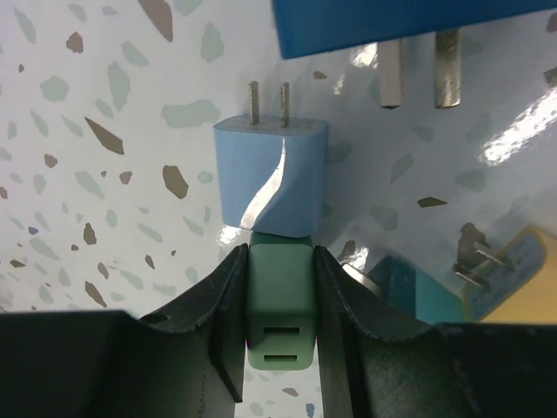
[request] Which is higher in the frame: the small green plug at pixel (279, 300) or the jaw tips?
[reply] the jaw tips
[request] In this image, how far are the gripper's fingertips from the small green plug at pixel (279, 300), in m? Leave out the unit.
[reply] 0.034
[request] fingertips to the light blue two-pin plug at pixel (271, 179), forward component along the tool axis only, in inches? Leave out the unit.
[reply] 0.4
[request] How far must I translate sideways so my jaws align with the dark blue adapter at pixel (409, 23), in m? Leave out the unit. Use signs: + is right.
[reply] 0.025
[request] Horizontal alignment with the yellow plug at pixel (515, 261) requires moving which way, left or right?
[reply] right
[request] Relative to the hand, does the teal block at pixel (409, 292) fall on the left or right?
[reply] right
